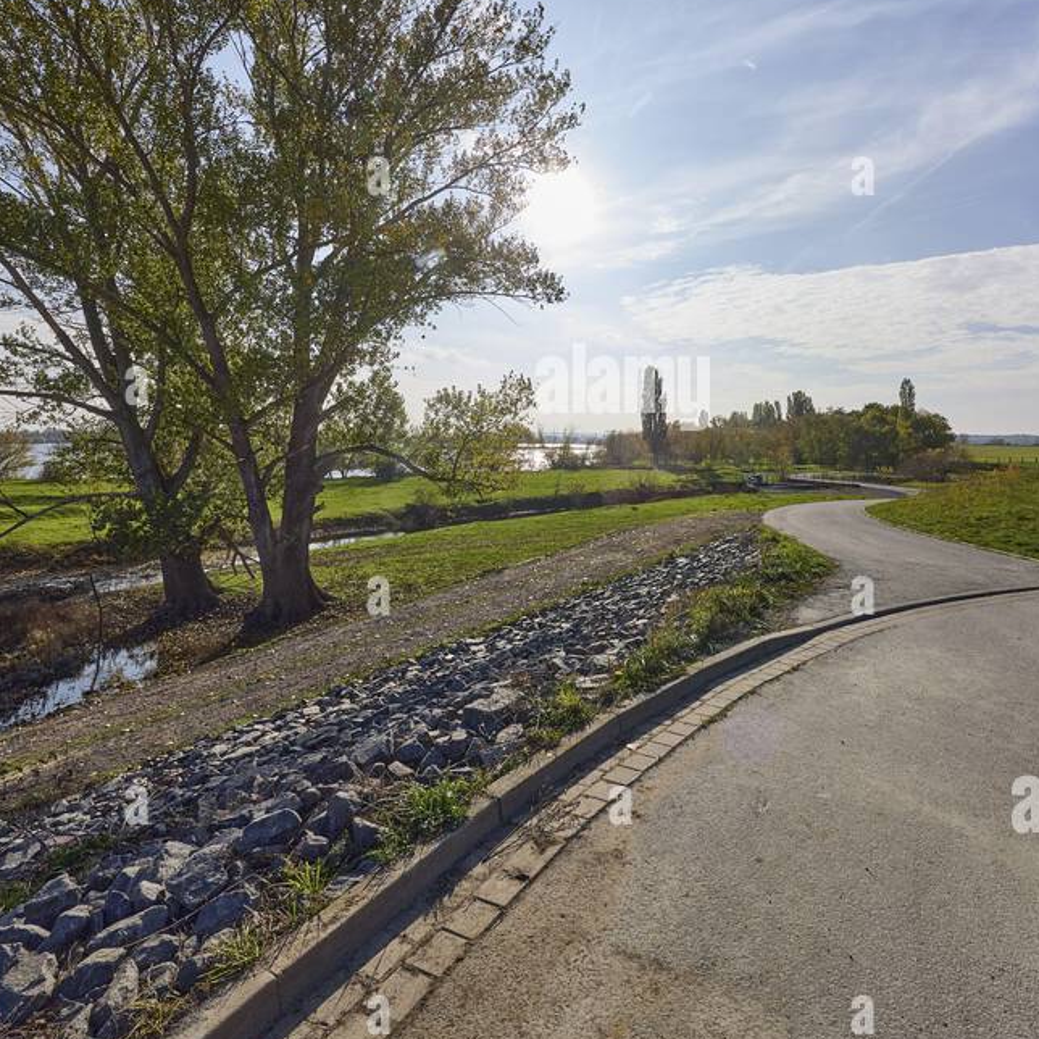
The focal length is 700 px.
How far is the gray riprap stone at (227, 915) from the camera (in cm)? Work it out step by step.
Opposite edges: (192, 928), (254, 897)
Actual size ≈ 38.2 cm
Size in pixels = √((254 - 192)² + (928 - 897)²) = 69 px
Distance = focal length × actual size / size in pixels = 700 × 38.2 / 69 = 387.5 cm
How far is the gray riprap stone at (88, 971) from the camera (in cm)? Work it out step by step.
Opposite edges: (62, 1000), (122, 949)
Actual size ≈ 37.5 cm
Size in pixels = √((122 - 62)² + (1000 - 949)²) = 79 px
Distance = focal length × actual size / size in pixels = 700 × 37.5 / 79 = 332.3 cm
